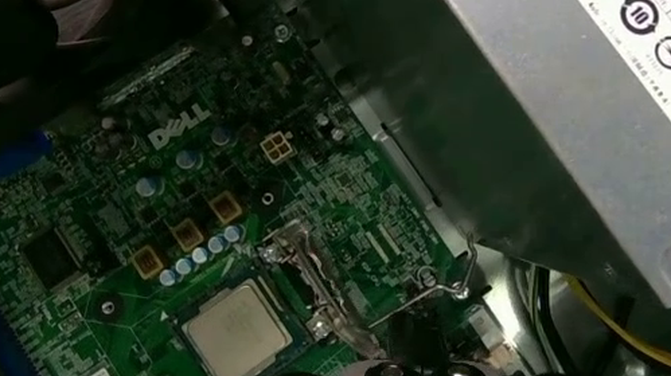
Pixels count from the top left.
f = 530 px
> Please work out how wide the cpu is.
about 1.3 inches
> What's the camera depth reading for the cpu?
about 8.1 inches
